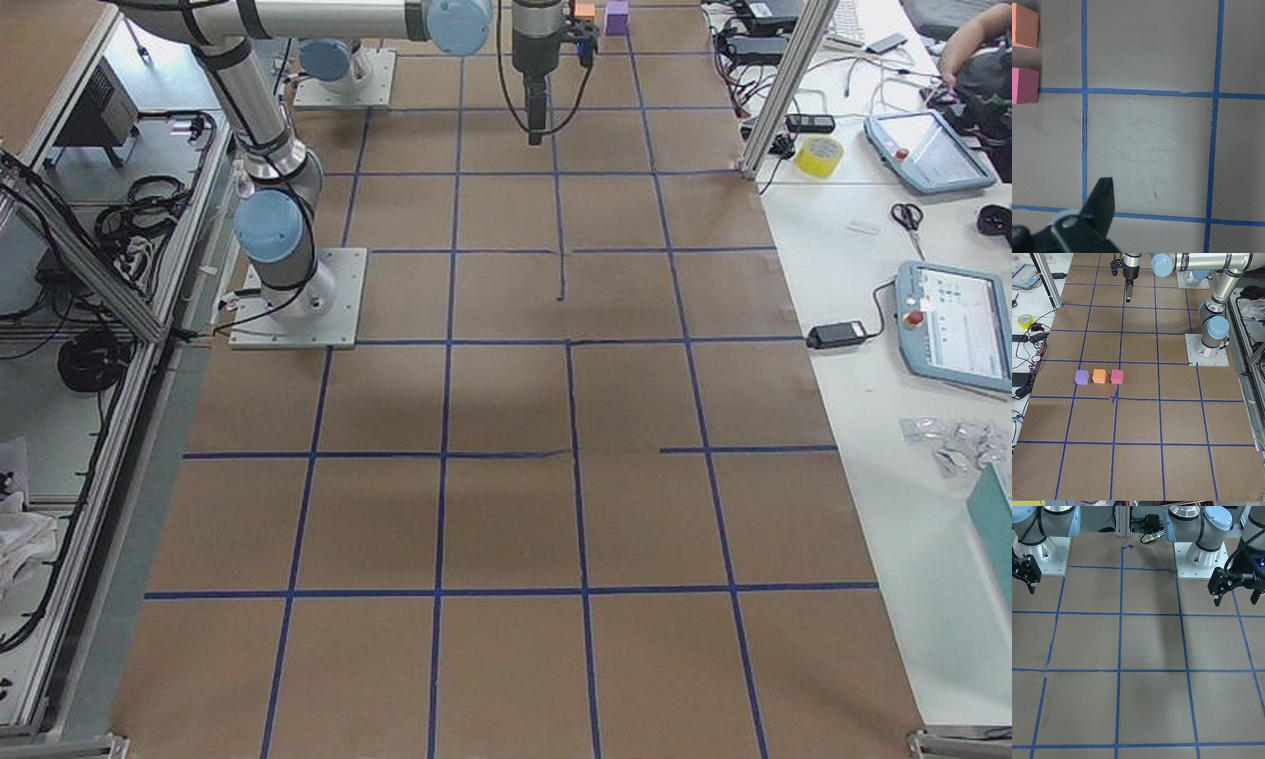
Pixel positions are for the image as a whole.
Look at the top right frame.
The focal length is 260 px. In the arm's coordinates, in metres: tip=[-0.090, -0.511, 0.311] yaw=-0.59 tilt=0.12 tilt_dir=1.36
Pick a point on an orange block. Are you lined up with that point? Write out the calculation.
Orange block: pixel (1013, 25)
Where the gripper would land: (1190, 124)
Gap right in the image ~ -0.279 m
Gap up in the image ~ 0.169 m
Image right, in the arm's axes = (cos(yaw), sin(yaw)) = (cos(-0.59), sin(-0.59)) = (0.831, -0.556)
Image up, in the arm's axes = (-sin(yaw), cos(yaw)) = (0.556, 0.831)
Move = gap right * image right + gap up * image up = -0.279 * (0.831, -0.556) + 0.169 * (0.556, 0.831) = (-0.138, 0.296) m
Target = tip + move = (-0.090, -0.511) + (-0.138, 0.296) = (-0.228, -0.215) m
Distance to move = sqrt((-0.138)**2 + 0.296**2) = 0.327 m
Lined up (within 0.02 m)? 0.327 >= 0.02, so no
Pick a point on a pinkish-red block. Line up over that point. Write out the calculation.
Pinkish-red block: pixel (1014, 84)
Where the gripper would land: (1190, 124)
Gap right in the image ~ -0.286 m
Gap up in the image ~ 0.075 m
Image right, in the arm's axes = (cos(yaw), sin(yaw)) = (cos(-0.59), sin(-0.59)) = (0.831, -0.556)
Image up, in the arm's axes = (-sin(yaw), cos(yaw)) = (0.556, 0.831)
Move = gap right * image right + gap up * image up = -0.286 * (0.831, -0.556) + 0.075 * (0.556, 0.831) = (-0.196, 0.221) m
Target = tip + move = (-0.090, -0.511) + (-0.196, 0.221) = (-0.286, -0.290) m
Distance to move = sqrt((-0.196)**2 + 0.221**2) = 0.295 m
Lined up before moving (within 0.02 m)? 0.295 >= 0.02, so no
